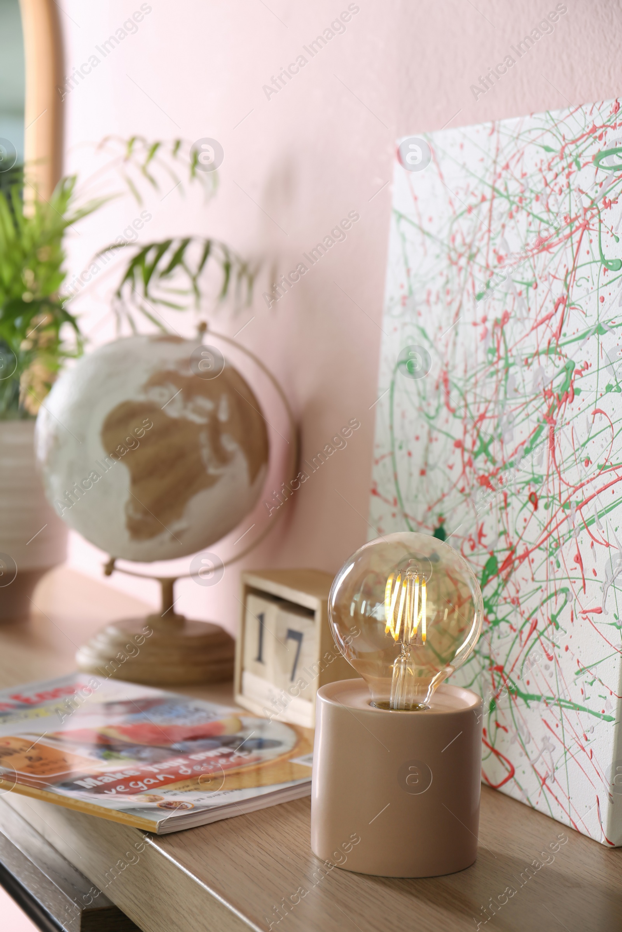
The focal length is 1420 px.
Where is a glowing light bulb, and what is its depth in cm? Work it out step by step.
Location: (405, 616)
Endpoints: (401, 709), (410, 532)
Apparent size = √((410 - 401)² + (709 - 532)²) = 177 px
Physical size ≈ 10.5 cm
Distance from the camera = focal length × physical size / apparent size = 1420 × 10.5 / 177 = 84.2 cm
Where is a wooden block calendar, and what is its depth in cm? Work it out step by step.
Location: (286, 644)
Endpoints: (284, 720), (286, 569)
Apparent size = √((286 - 284)² + (720 - 569)²) = 151 px
Physical size ≈ 11.4 cm
Distance from the camera = focal length × physical size / apparent size = 1420 × 11.4 / 151 = 107.2 cm
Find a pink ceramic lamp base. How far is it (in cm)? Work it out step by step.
Location: (395, 782)
Endpoints: (362, 679), (408, 875)
Apparent size = √((408 - 362)² + (875 - 679)²) = 201 px
Physical size ≈ 11.6 cm
Distance from the camera = focal length × physical size / apparent size = 1420 × 11.6 / 201 = 82.0 cm
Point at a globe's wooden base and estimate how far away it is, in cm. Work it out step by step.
Location: (159, 652)
Endpoints: (77, 651), (232, 652)
Apparent size = √((232 - 77)² + (652 - 651)²) = 155 px
Physical size ≈ 12.7 cm
Distance from the camera = focal length × physical size / apparent size = 1420 × 12.7 / 155 = 116.3 cm
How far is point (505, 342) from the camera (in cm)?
94.7
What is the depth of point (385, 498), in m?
1.063
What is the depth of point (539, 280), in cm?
92.0
